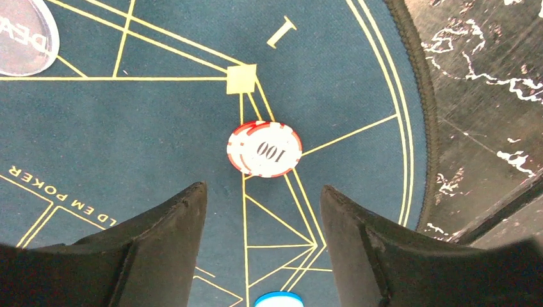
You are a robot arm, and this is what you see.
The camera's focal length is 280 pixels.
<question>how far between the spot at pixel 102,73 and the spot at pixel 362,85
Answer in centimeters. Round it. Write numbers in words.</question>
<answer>Fifteen centimetres.</answer>
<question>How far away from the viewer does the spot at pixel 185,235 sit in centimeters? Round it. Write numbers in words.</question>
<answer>Eleven centimetres.</answer>
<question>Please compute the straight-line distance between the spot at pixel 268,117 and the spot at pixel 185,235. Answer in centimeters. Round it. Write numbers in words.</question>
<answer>Nine centimetres.</answer>
